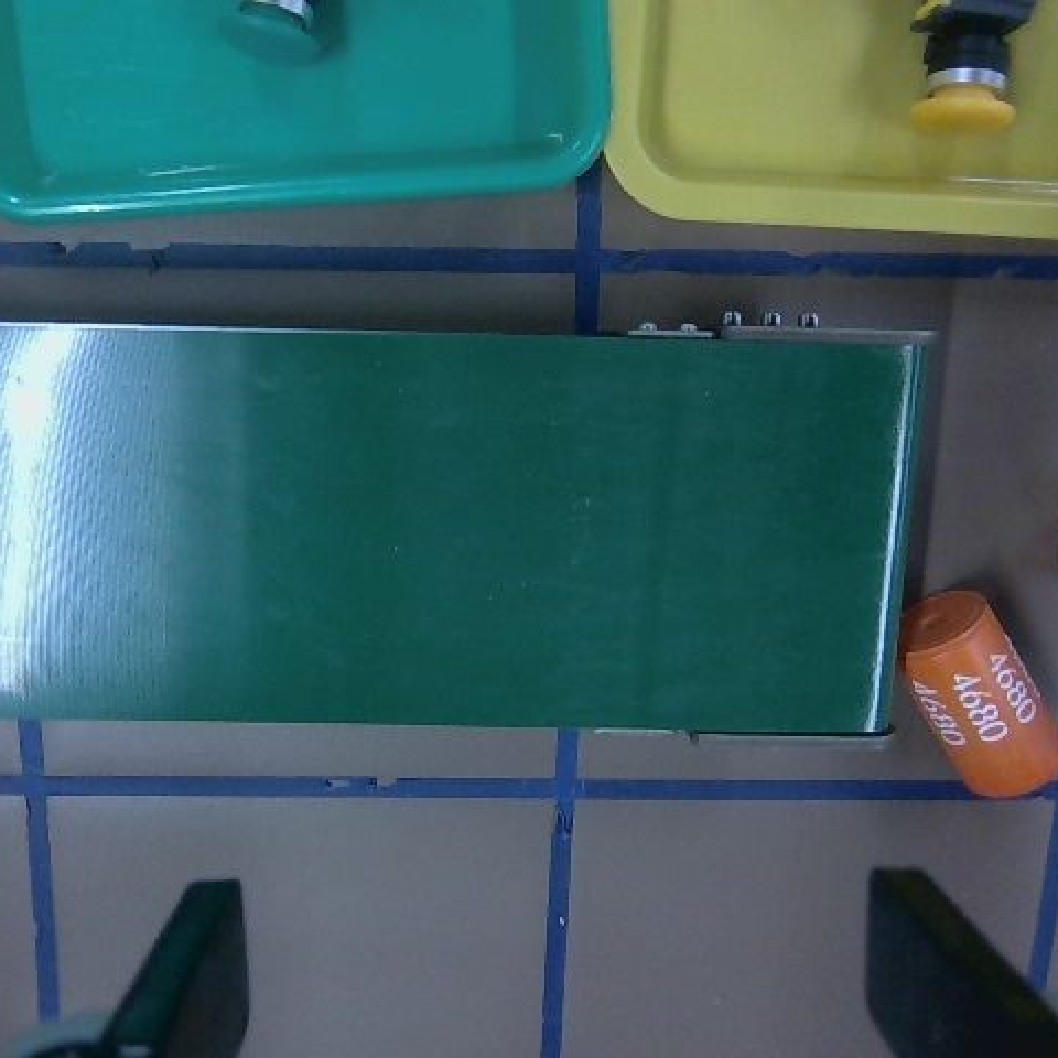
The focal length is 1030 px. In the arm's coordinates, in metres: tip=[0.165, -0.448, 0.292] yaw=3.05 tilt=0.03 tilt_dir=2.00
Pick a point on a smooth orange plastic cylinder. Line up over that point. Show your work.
Smooth orange plastic cylinder: at (977, 695)
Where the gripper would land: (498, 602)
Error right in the image ≈ 0.200 m
Error up in the image ≈ -0.052 m
Image right, in the arm's axes = (cos(yaw), sin(yaw)) = (cos(3.05), sin(3.05)) = (-0.996, 0.091)
Image up, in the arm's axes = (-sin(yaw), cos(yaw)) = (-0.091, -0.996)
Move = error right × image right + error up × image up = 0.200 × (-0.996, 0.091) + (-0.052) × (-0.091, -0.996) = (-0.194, 0.070) m
Goal = tip + move = (0.165, -0.448) + (-0.194, 0.070) = (-0.029, -0.378) m
Distance to move = √((-0.194)² + 0.070²) = 0.206 m
Lined up before the move (within 0.02 m)? 0.206 ≥ 0.02, so no
